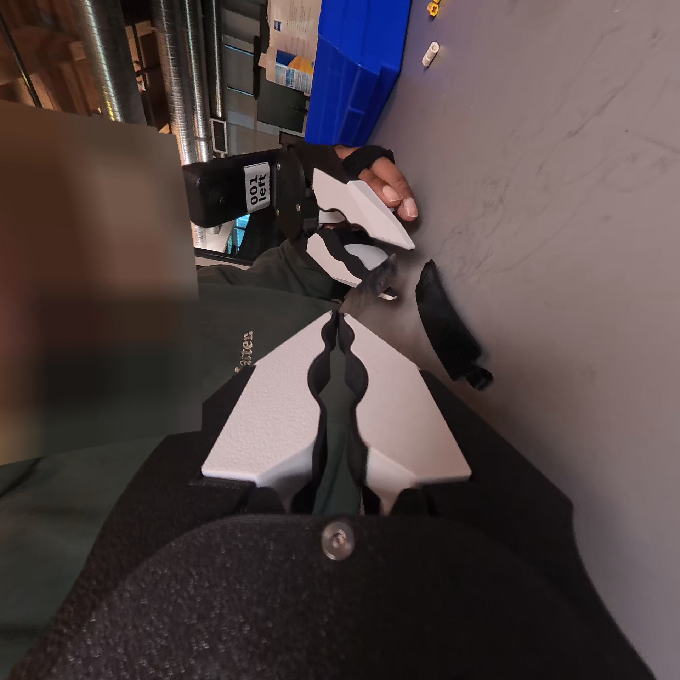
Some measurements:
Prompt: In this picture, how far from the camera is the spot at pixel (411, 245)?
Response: 18.7 centimeters

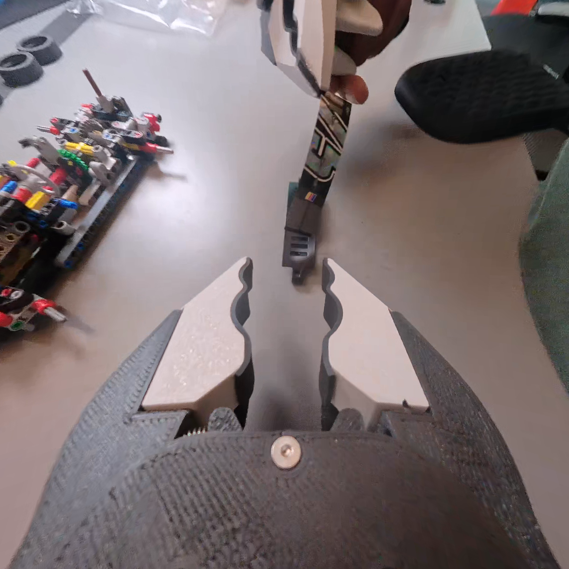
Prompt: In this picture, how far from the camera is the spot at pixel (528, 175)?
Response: 23.1 centimeters

